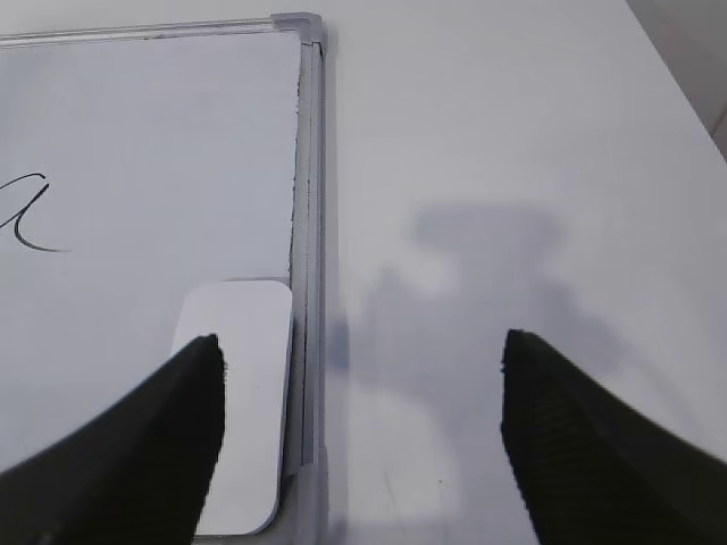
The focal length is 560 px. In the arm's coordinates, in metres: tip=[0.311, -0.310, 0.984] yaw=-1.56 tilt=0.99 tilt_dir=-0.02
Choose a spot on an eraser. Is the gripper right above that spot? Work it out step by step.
Eraser: pixel (244, 363)
Where the gripper would land: (340, 507)
Error right in the picture ≈ -0.049 m
Error up in the picture ≈ 0.063 m
Picture right, in the arm's axes = (cos(yaw), sin(yaw)) = (cos(-1.56), sin(-1.56)) = (0.011, -1.000)
Picture up, in the arm's axes = (-sin(yaw), cos(yaw)) = (1.000, 0.011)
Move = error right · picture right + error up · picture up = -0.049 · (0.011, -1.000) + 0.063 · (1.000, 0.011) = (0.062, 0.050) m
Goal = tip + move = (0.311, -0.310) + (0.062, 0.050) = (0.373, -0.260) m
Length of the move = √(0.062² + 0.050²) = 0.080 m
Lined up (within 0.02 m)? 0.080 ≥ 0.02, so no
